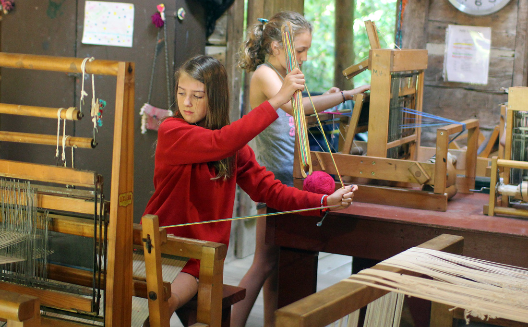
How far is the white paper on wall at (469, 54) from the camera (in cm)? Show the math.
Opposite edges: (466, 25), (466, 82)
True size ≈ 25.2 cm
Size in pixels = 82 - 25 = 57 px
Focal length ≈ 1230 px
Depth = focal length * true size / size in pixels = 1230 * 25.2 / 57 = 543.8 cm
